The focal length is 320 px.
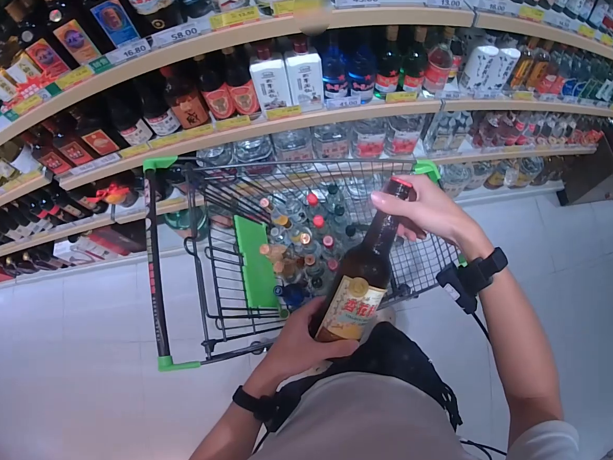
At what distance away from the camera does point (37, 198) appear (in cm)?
94.6

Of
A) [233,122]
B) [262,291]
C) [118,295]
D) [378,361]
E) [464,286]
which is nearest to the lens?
[464,286]

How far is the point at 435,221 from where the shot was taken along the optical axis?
37.3 cm

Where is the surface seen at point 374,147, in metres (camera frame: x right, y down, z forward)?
(0.246, -0.292, 1.116)

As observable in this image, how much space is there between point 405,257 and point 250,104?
0.72 meters

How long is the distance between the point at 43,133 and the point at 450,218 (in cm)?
102.7

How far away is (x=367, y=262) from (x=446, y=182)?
116.0 cm

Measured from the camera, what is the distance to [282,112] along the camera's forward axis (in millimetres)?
813

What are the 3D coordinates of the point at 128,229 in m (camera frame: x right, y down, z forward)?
(-0.825, -0.011, 1.348)

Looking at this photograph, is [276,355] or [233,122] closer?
[276,355]

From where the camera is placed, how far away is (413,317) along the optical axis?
1449 millimetres

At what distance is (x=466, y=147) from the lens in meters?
1.16

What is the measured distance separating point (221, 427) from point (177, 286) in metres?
1.18

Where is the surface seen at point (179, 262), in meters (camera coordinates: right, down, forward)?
(-0.608, 0.154, 1.470)

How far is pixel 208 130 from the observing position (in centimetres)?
81.4

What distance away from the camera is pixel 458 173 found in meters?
1.38

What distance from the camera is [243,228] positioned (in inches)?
36.37

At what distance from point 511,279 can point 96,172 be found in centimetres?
107.1

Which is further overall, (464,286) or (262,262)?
(262,262)

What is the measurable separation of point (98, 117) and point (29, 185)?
46.3cm

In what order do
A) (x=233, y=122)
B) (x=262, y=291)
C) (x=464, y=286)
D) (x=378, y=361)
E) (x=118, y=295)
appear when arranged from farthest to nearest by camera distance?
(x=118, y=295) > (x=262, y=291) > (x=233, y=122) > (x=378, y=361) > (x=464, y=286)

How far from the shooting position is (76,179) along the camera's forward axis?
33.71 inches
